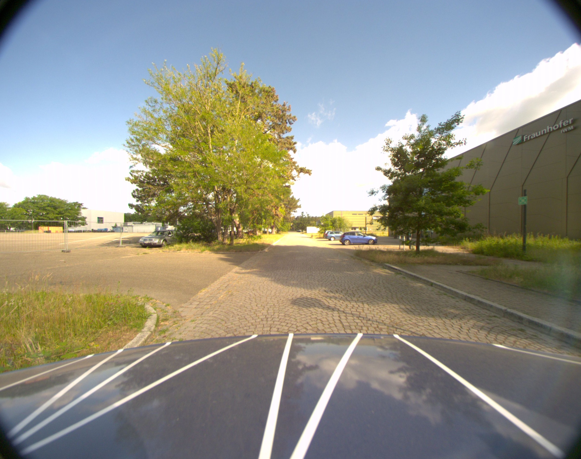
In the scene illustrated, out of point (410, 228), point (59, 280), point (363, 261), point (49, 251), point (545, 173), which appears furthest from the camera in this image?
point (545, 173)

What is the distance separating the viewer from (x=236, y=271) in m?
8.35

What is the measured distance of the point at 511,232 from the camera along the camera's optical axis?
17678 millimetres

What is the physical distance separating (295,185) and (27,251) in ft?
62.1

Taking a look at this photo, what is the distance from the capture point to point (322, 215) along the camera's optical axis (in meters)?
42.8

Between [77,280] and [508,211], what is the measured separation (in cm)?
2853

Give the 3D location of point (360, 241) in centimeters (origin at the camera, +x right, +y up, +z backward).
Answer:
(737, -101, -2190)

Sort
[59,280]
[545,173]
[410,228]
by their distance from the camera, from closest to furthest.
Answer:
[59,280]
[410,228]
[545,173]

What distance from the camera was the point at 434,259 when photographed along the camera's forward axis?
1012 centimetres

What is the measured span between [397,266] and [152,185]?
2195 cm

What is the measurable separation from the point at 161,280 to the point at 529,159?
26297 millimetres

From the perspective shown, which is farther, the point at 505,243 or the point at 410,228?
the point at 505,243

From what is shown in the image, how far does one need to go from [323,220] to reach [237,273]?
35123 millimetres

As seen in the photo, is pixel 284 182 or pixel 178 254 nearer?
pixel 284 182

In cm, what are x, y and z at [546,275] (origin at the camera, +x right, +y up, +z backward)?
(669, -115, -535)

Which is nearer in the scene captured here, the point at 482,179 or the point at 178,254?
the point at 178,254

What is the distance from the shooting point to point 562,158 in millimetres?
14341

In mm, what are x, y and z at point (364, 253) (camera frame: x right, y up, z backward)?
(4397, -1307, -12384)

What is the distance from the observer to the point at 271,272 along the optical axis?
7.91 metres

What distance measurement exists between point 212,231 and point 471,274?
1638 cm

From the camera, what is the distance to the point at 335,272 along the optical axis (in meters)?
8.07

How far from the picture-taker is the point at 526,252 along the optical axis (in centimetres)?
1086

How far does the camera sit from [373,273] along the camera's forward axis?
7937 millimetres
